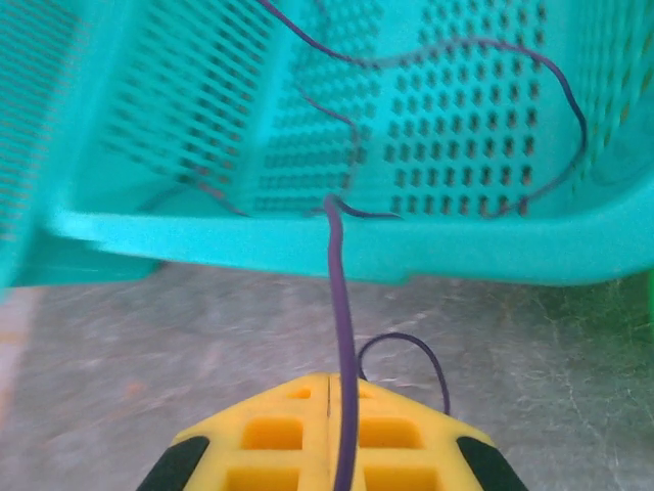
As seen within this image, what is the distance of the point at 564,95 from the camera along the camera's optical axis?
18.7cm

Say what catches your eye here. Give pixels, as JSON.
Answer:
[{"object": "dark purple cable", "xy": [337, 286]}]

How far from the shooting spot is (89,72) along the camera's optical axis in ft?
0.705

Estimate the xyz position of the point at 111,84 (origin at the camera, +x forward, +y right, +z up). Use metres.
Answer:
(0.218, -0.120, 0.087)

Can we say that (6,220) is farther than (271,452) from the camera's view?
Yes

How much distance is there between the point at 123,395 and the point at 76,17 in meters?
0.398

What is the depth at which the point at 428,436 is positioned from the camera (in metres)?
0.065

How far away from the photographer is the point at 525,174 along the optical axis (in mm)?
188

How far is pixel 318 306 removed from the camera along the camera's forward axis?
9.00 inches

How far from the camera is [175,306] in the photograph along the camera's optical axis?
0.286 metres

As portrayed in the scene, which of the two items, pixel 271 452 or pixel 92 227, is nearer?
pixel 271 452

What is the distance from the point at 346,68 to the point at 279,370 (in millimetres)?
195

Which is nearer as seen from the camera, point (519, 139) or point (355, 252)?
point (355, 252)

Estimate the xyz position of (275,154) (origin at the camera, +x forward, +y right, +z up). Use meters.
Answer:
(0.271, -0.038, 0.059)

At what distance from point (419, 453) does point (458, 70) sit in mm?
212

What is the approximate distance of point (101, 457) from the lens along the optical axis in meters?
0.281

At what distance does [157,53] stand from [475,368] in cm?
24.5

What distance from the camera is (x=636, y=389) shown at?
15.0 cm
